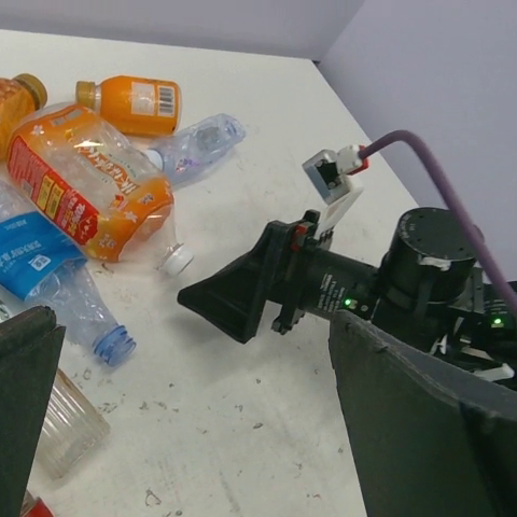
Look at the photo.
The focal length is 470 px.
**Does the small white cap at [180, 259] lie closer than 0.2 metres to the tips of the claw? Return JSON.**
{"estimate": false}

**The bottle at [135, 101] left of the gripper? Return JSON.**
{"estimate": true}

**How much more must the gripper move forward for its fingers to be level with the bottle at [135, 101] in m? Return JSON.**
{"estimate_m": 0.388}

